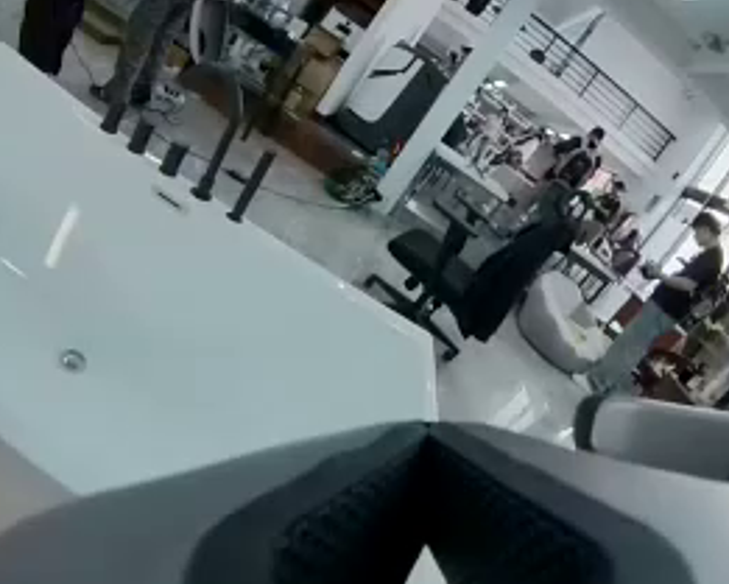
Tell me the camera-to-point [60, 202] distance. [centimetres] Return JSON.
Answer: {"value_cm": 85.9}
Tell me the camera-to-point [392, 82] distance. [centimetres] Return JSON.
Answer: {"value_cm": 310.9}
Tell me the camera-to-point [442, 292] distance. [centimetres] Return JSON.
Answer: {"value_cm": 165.9}
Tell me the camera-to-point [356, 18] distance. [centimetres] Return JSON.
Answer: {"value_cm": 330.1}
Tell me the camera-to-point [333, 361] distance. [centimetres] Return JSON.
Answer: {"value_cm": 88.9}
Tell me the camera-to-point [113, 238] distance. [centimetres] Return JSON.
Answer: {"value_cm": 87.7}
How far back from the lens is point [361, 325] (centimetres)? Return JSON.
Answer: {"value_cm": 89.7}
